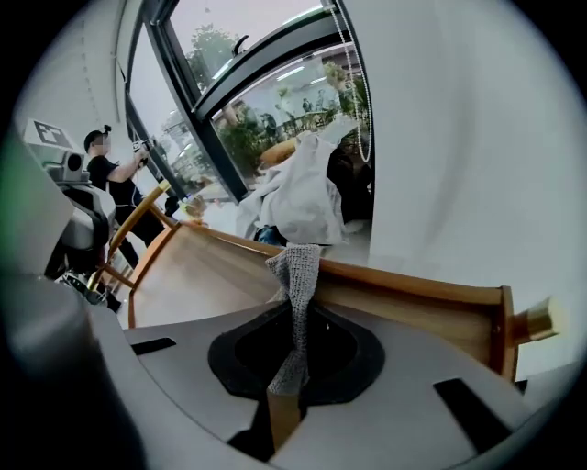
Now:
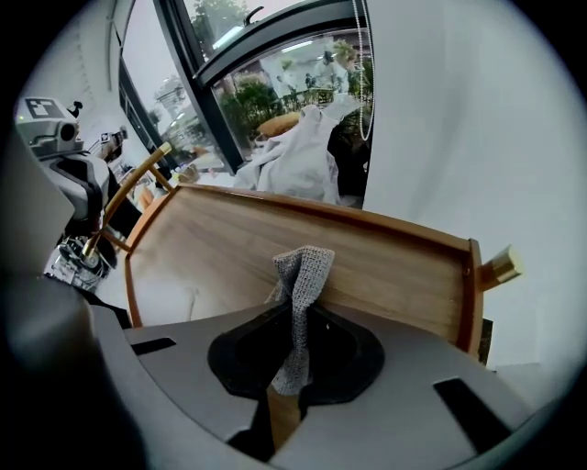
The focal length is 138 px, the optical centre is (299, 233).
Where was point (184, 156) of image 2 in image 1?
[192, 186]
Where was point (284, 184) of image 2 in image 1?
[285, 219]
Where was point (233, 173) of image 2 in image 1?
[238, 203]
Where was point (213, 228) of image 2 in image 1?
[206, 278]
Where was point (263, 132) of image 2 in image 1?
[266, 160]
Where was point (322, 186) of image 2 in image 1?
[324, 218]
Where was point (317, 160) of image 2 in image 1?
[317, 191]
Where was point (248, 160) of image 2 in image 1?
[251, 189]
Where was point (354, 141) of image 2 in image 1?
[354, 161]
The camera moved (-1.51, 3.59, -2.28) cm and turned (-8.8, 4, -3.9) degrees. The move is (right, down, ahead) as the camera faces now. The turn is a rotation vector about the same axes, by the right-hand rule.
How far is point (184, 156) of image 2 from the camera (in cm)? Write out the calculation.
Same point in image 1: (192, 186)
Lens distortion: too large to triangulate
Depth ~ 148.3 cm
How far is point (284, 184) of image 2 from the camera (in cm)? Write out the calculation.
Same point in image 1: (285, 219)
Lens distortion: small
Corrected for the turn = (285, 219) rotated by (8.8, -4, 3.9) degrees = (276, 196)
Disparity in y = 196 - 184 = 12 px
Pixels from centre = 196 - 233 = -37 px
Depth = (focal length * move down - pixels from centre * move ahead) / disparity = (138 * 3.59 - (-37) * (-2.28)) / 12 = (495.42 - 84.36) / 12 = 411.06 / 12 = 34.3 cm
